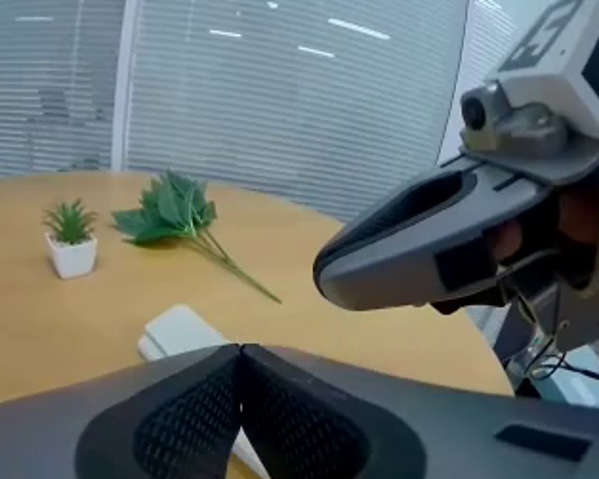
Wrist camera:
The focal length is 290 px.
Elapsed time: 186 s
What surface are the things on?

A light wooden table

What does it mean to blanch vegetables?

Boil briefly, then cool in ice water

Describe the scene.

A rounded wooden table stands in front of windows or glass panels with white blinds. On it are a small plant in a white pot, a sprig of green leaves and a white object partly hidden by the gripper in the foreground. Another gray and black gripper reaches in from the right.

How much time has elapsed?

186 seconds

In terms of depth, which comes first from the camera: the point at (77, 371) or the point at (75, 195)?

point at (77, 371)

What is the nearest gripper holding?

Nothing that can be seen

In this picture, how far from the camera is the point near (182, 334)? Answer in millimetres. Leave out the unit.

250

